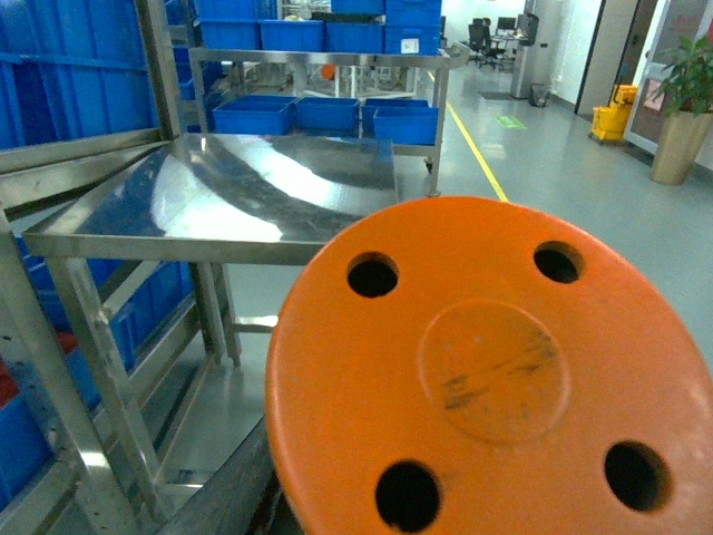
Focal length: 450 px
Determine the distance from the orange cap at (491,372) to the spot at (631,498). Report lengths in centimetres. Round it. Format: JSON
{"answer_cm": 3}

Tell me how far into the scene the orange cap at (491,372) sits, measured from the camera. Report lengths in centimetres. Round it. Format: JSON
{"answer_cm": 7}

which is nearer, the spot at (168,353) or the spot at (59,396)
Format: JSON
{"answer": "spot at (59,396)"}

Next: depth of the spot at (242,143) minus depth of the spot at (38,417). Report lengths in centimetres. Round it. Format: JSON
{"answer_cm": 39}

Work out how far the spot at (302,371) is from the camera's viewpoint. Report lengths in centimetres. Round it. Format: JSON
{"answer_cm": 7}

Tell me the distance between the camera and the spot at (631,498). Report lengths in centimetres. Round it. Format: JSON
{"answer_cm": 7}

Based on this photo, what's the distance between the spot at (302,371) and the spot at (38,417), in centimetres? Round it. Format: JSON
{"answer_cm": 87}

